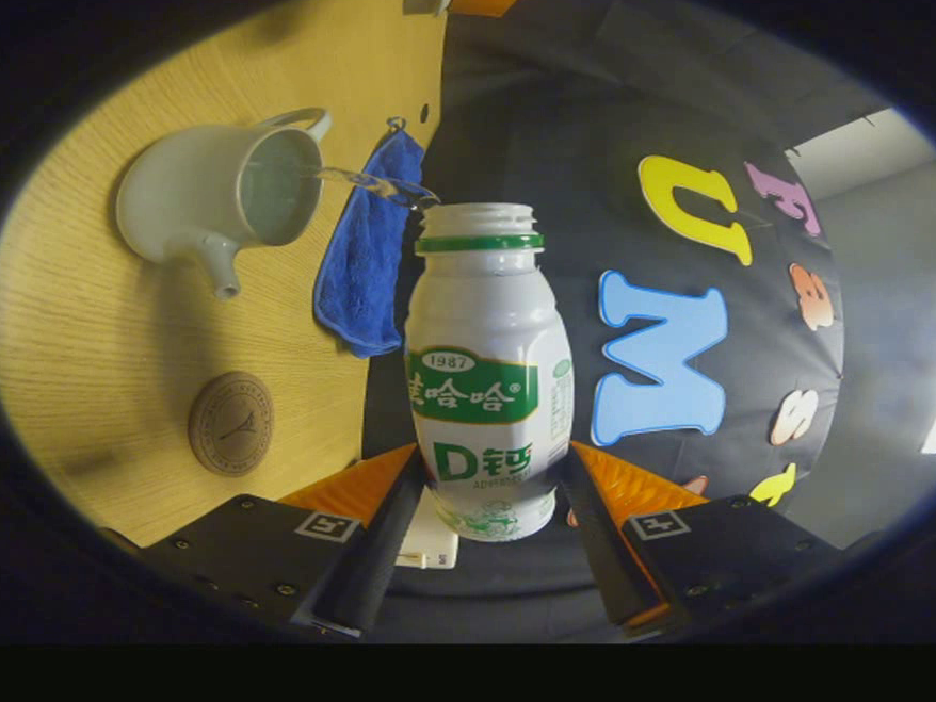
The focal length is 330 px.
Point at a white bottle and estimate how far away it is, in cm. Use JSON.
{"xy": [486, 352], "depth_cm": 8.8}
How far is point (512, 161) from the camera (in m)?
0.525
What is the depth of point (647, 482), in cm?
9.1
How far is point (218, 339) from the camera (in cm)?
15.3
